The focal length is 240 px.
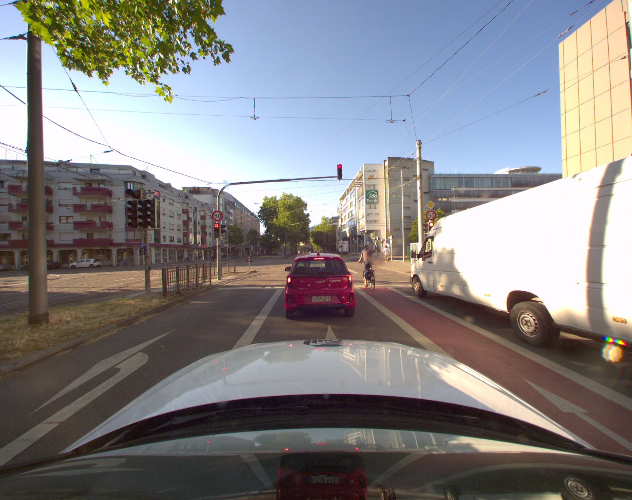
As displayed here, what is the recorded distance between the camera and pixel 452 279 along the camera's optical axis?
5857 millimetres

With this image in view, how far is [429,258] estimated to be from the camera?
275 inches

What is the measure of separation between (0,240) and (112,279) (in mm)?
44469

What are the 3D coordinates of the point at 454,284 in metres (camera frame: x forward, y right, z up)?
(5.79, 3.41, -0.84)

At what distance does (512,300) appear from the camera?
14.3ft

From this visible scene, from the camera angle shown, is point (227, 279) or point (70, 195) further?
point (70, 195)

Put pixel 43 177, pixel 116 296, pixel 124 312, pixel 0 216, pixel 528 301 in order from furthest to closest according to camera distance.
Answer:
pixel 0 216
pixel 116 296
pixel 124 312
pixel 43 177
pixel 528 301

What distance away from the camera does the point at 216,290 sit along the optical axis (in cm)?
964

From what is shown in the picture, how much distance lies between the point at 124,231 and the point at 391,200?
57.0 m

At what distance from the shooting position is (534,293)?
367 cm

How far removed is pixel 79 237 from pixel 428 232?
54311 mm

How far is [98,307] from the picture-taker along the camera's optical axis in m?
6.39

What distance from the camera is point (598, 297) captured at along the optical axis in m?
2.84

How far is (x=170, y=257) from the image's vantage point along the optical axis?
5340 cm

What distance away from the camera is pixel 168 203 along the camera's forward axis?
53.6 m

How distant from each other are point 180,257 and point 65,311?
5808 cm

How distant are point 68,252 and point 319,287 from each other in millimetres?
66339

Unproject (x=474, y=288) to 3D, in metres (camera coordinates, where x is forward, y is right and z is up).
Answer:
(5.07, 3.41, -0.82)

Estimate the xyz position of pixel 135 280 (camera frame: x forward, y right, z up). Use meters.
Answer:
(15.63, -11.62, -1.96)

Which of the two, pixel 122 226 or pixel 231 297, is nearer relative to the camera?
pixel 231 297

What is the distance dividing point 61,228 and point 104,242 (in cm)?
751

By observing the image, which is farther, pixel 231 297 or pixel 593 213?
pixel 231 297

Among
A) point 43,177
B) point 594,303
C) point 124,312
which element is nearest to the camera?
point 594,303
